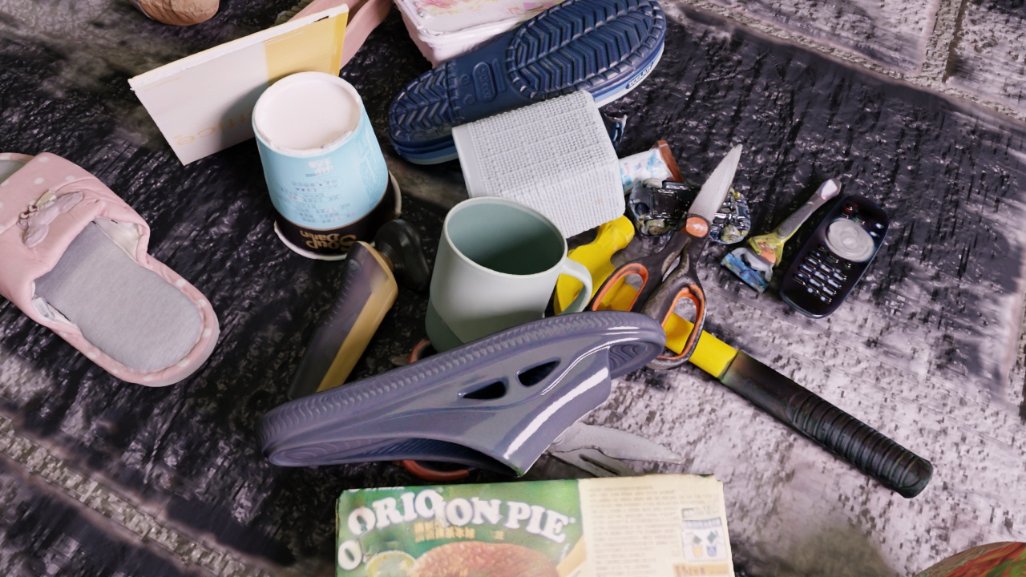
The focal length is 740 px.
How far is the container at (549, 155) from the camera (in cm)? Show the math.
Opposite edges: (468, 195), (615, 151)
Real size parallel to the image plane ≈ 12.0 cm
Apparent size = sqrt((615 - 468)^2 + (195 - 151)^2) = 153 px
Distance from the camera = focal length * real size / apparent size = 740 * 12.0 / 153 = 58.0 cm
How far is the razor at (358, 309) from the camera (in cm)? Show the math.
Opposite edges: (420, 243), (287, 395)
Real size parallel to the image plane ≈ 15.1 cm
Apparent size = sqrt((420 - 287)^2 + (395 - 243)^2) = 202 px
Distance from the camera = focal length * real size / apparent size = 740 * 15.1 / 202 = 55.3 cm
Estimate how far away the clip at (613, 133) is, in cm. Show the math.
Opposite edges: (615, 116), (615, 150)
Real size parallel to the image plane ≈ 3.0 cm
Apparent size = 150 - 116 = 34 px
Distance from the camera = focal length * real size / apparent size = 740 * 3.0 / 34 = 65.3 cm
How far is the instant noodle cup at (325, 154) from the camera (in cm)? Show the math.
Opposite edges: (275, 81), (348, 253)
Real size parallel to the image plane ≈ 14.5 cm
Apparent size = sqrt((348 - 275)^2 + (253 - 81)^2) = 187 px
Distance from the camera = focal length * real size / apparent size = 740 * 14.5 / 187 = 57.4 cm
